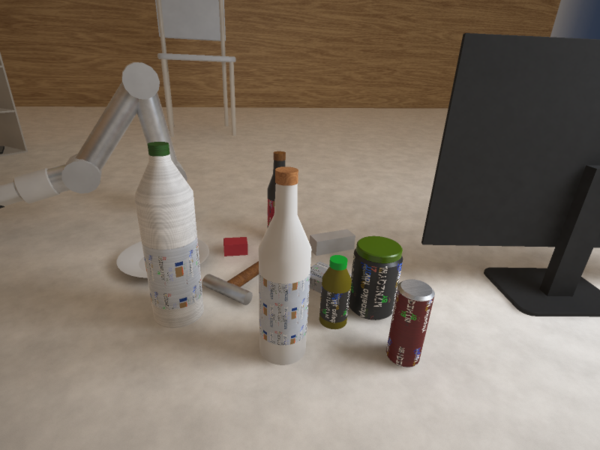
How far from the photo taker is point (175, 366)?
0.540 meters

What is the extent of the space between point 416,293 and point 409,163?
4.516 ft

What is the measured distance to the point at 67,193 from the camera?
3.932 ft

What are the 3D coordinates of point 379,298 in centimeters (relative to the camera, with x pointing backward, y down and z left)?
(-63.0, 13.2, -14.1)

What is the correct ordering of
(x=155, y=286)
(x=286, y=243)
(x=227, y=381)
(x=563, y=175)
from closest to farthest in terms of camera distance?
(x=286, y=243)
(x=227, y=381)
(x=155, y=286)
(x=563, y=175)

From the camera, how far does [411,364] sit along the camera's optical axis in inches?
21.58

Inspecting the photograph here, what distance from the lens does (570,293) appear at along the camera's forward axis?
0.731 metres

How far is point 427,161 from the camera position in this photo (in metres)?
1.824

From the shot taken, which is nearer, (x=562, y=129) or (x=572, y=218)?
(x=562, y=129)

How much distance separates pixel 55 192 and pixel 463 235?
0.968m

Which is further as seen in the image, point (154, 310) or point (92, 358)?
point (154, 310)

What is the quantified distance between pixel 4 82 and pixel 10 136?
25.7cm

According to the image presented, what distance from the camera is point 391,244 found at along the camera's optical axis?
639mm

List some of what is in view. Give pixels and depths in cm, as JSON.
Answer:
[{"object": "hammer", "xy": [233, 284], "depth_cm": 70.2}, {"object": "block", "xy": [331, 241], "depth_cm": 87.3}, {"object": "bottle", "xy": [335, 294], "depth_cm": 59.9}]

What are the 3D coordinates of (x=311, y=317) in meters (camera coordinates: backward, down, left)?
(-0.656, 0.172, -0.022)

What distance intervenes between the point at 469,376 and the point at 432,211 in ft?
0.944

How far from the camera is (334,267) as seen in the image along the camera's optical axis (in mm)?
591

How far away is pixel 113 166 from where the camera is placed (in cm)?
151.7
